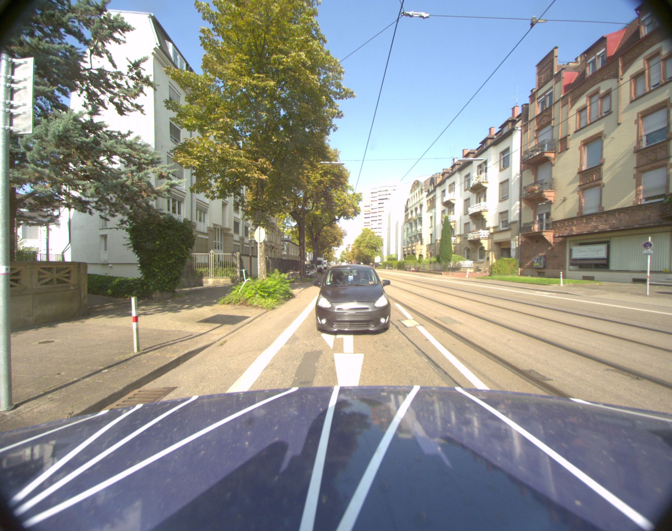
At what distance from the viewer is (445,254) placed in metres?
29.7

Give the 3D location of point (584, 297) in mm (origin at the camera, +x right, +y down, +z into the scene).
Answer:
(12508, 1496, 11956)

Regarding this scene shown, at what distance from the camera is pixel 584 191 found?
1841 cm

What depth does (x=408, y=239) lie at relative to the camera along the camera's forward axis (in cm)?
6110

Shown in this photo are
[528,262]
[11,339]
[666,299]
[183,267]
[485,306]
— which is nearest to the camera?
[11,339]

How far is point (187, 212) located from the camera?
20.0 metres

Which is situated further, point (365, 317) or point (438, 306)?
point (438, 306)

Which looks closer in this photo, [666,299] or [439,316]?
[439,316]

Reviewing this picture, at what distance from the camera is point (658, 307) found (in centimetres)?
938

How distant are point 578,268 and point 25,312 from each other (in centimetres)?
3002

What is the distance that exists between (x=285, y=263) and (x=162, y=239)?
80.0ft

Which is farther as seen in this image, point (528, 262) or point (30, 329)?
point (528, 262)

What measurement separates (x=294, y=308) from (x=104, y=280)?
30.3 feet

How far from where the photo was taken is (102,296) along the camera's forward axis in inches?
387

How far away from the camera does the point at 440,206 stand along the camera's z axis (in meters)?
42.9

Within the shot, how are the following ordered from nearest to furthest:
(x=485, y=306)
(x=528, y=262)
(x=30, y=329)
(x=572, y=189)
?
(x=30, y=329) < (x=485, y=306) < (x=572, y=189) < (x=528, y=262)

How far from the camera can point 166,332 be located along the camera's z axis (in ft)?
18.8

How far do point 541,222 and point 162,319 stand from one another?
27806 millimetres

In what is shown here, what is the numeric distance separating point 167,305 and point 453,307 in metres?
10.3

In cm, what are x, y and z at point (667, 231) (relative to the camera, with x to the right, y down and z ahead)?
(1920, -210, 1373)

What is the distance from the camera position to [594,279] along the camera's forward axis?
17.5 meters

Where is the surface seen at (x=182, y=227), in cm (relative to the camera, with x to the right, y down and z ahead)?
(-608, -160, 924)

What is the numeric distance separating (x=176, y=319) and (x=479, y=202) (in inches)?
1394
